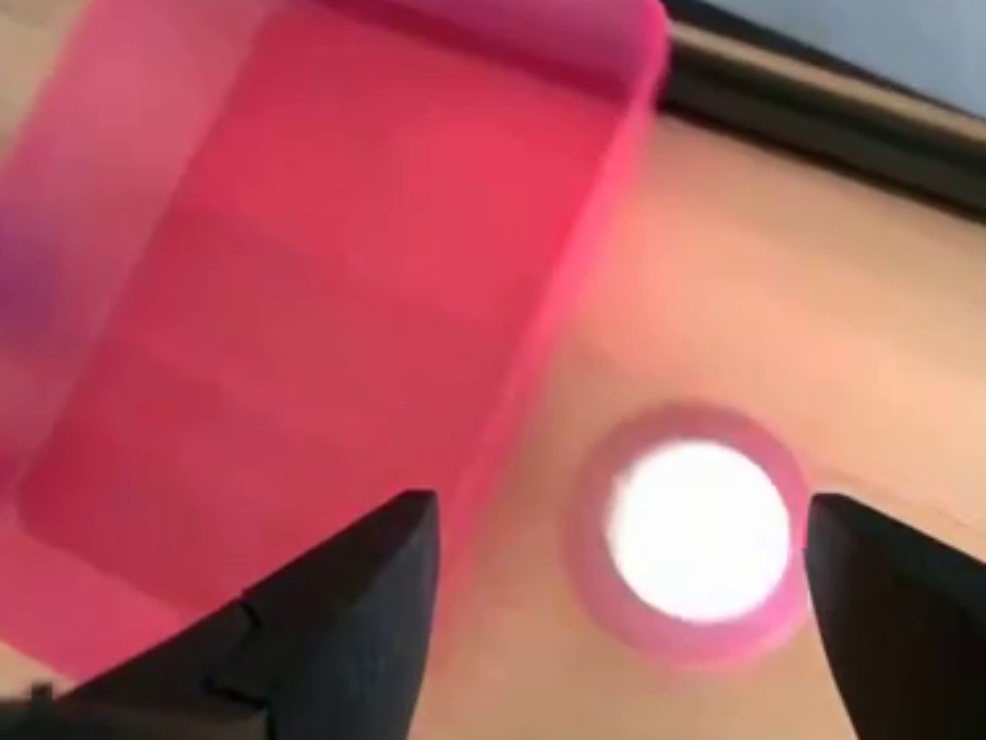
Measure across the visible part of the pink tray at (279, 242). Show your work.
Physical size ~ 18.5 cm
Edges: (16, 149), (516, 416)
Size in pixels = sqrt((516 - 16)**2 + (416 - 149)**2) = 567 px
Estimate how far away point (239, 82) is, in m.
0.341
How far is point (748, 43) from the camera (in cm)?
31.1
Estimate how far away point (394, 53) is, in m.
0.336
